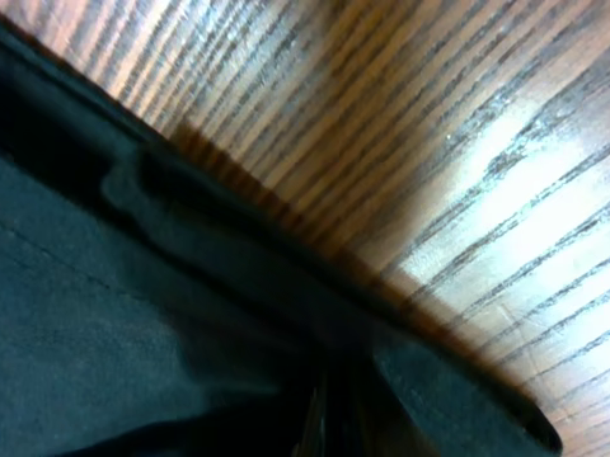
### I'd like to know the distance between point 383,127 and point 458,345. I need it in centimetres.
5.8

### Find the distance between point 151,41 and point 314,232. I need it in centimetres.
4.3

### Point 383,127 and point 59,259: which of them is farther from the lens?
point 59,259

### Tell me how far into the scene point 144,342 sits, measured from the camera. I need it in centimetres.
10.1

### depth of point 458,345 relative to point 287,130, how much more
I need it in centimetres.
2.5

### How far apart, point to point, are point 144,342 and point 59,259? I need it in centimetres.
2.7

